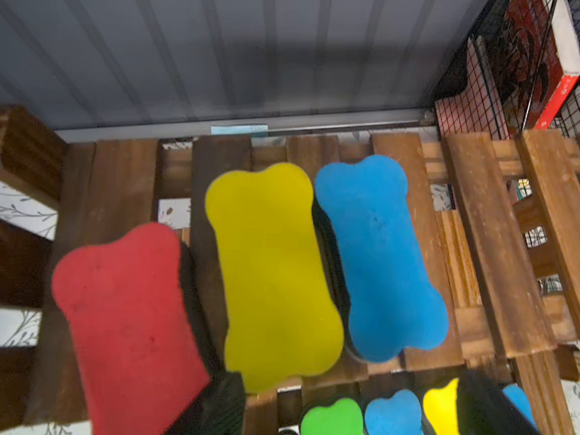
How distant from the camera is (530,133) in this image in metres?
0.159

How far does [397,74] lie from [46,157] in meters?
0.397

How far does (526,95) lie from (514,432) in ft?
1.092

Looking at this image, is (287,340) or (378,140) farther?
(378,140)

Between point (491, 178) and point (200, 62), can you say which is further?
point (200, 62)

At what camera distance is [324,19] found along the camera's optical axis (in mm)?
347

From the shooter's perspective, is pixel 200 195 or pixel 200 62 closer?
pixel 200 195

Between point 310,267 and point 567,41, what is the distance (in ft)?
0.951

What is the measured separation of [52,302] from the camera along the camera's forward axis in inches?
5.39

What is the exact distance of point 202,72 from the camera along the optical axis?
1.363ft

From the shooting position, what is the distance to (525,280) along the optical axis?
13.8 cm

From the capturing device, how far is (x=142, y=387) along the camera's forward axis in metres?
0.110

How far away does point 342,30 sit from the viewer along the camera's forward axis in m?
0.359

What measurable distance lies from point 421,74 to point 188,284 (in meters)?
0.422

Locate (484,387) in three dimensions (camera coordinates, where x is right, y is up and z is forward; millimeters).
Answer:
(48, -39, 79)

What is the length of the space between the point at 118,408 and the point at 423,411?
0.181 metres

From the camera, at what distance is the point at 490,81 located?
339 mm

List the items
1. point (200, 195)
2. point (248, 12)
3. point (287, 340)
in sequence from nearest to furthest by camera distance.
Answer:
1. point (287, 340)
2. point (200, 195)
3. point (248, 12)

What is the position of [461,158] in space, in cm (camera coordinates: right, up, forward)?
(8.7, 2.8, 15.8)

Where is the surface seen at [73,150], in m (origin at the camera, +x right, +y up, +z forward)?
(-0.089, 0.027, 0.158)

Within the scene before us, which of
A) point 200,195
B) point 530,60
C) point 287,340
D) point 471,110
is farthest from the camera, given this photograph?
point 471,110

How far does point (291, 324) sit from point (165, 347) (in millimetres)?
38

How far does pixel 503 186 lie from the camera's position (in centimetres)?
15.2
